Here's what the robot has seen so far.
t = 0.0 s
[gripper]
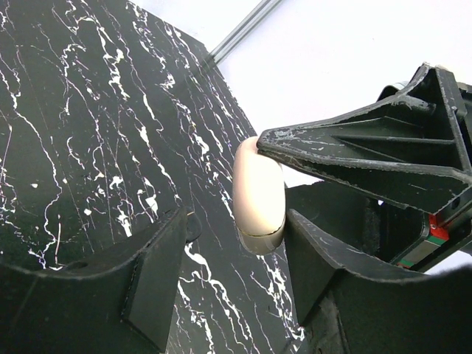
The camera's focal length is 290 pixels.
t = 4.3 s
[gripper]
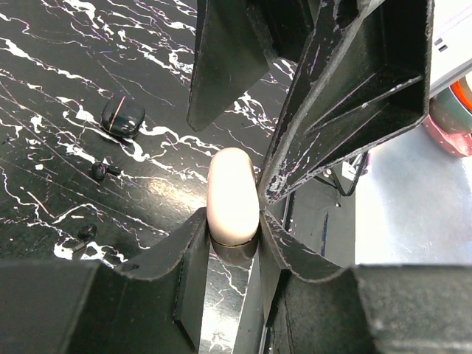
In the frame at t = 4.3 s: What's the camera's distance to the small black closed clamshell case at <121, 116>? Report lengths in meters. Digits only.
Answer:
0.331
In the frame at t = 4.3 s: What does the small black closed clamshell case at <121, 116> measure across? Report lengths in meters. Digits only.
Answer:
0.045
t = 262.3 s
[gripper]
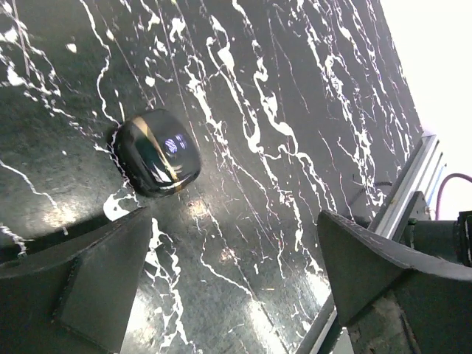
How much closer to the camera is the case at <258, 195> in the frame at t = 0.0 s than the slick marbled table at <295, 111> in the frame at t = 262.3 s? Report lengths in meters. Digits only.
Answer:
0.185
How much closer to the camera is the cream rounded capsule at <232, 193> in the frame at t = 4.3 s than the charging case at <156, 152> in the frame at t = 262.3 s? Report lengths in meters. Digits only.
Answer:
0.046
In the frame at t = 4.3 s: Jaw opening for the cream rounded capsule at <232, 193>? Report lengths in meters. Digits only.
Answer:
0.022
